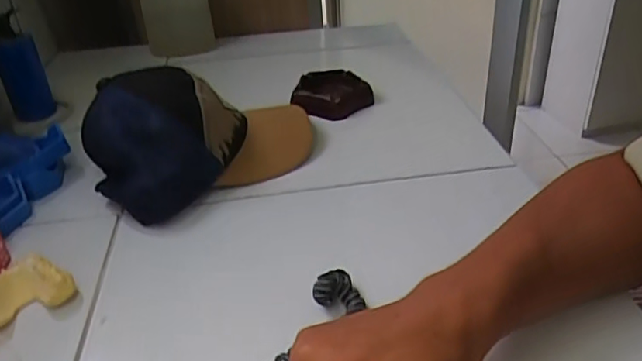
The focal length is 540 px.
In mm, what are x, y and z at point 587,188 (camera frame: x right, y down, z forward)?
(199, 6, 402)

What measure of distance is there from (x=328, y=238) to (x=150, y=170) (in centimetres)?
19.1

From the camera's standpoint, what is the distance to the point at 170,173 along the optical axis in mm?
506

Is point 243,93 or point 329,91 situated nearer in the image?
point 329,91

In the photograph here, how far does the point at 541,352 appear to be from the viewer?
348mm

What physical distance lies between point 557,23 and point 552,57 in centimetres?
14.9

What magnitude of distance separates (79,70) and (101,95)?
43.5 centimetres

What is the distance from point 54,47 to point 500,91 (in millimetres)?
1026

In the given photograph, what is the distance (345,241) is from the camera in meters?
0.572

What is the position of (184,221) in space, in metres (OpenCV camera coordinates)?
(-0.129, 0.039, 0.517)

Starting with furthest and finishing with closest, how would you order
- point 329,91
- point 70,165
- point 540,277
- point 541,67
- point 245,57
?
point 541,67, point 245,57, point 329,91, point 70,165, point 540,277

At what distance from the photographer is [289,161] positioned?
0.572m

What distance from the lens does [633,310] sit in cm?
37.5

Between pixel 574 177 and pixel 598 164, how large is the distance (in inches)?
0.83

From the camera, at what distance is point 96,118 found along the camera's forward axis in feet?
1.738

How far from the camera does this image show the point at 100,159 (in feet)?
1.774

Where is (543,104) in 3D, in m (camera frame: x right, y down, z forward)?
(1.012, -0.347, 2.448)

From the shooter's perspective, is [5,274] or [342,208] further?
[342,208]

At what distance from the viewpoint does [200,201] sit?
52.6 centimetres

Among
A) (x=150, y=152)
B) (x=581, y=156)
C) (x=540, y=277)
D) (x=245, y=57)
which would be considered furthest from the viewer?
(x=581, y=156)

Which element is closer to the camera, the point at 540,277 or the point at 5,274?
the point at 540,277

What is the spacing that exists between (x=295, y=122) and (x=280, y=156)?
70mm

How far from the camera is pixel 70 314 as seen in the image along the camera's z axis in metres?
0.424
